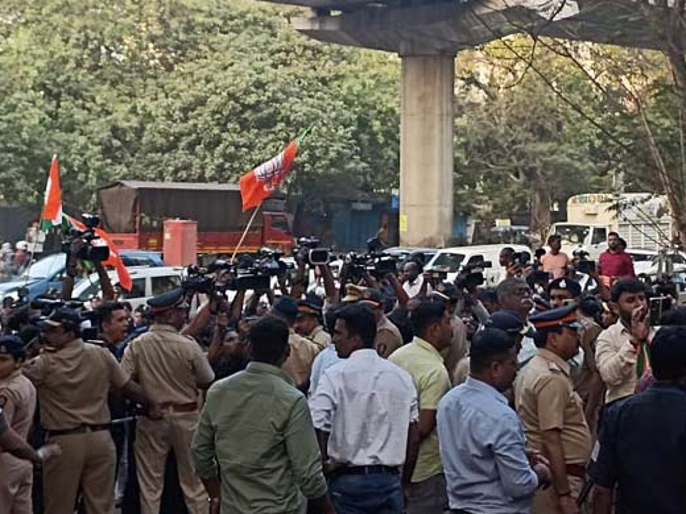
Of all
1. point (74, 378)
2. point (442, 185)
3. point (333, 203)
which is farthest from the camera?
point (333, 203)

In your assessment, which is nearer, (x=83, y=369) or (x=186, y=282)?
(x=83, y=369)

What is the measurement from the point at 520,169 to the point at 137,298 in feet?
87.1

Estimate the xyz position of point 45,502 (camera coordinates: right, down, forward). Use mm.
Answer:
(-1818, 1504, 8369)

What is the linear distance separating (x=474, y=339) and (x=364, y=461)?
36.0 inches

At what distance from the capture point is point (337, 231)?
165 ft

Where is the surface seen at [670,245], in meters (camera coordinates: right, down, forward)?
(4.46, -0.15, 18.35)

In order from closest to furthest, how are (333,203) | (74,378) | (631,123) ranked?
(74,378), (631,123), (333,203)

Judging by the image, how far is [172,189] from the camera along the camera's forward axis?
1545 inches

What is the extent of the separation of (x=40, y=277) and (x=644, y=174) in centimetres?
1221

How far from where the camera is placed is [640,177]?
60.2 feet

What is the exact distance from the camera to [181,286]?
397 inches

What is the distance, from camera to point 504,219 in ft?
166

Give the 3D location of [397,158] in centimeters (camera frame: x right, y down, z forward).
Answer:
(194, -348, 4810)

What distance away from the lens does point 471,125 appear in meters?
47.3

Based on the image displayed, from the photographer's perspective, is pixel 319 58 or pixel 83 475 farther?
pixel 319 58

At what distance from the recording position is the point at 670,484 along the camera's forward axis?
18.0 ft

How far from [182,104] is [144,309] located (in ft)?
109

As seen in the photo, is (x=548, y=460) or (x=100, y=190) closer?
(x=548, y=460)

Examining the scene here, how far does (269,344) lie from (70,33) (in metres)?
40.0

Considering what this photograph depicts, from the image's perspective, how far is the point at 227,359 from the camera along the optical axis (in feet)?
31.9

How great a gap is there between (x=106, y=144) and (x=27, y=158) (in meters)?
2.88

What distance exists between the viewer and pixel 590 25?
21764 mm
